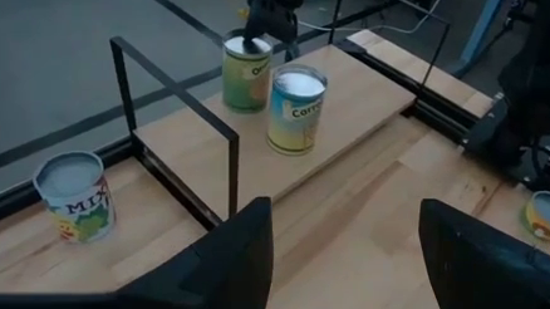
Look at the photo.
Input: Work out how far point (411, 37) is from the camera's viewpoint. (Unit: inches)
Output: Approximately 105.3 inches
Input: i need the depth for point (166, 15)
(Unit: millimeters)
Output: Approximately 2583 millimeters
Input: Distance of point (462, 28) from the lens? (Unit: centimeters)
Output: Approximately 283.6 centimeters
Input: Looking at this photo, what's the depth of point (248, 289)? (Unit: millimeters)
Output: Approximately 79 millimeters
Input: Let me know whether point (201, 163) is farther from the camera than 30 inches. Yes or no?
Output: No
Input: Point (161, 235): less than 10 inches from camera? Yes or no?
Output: No
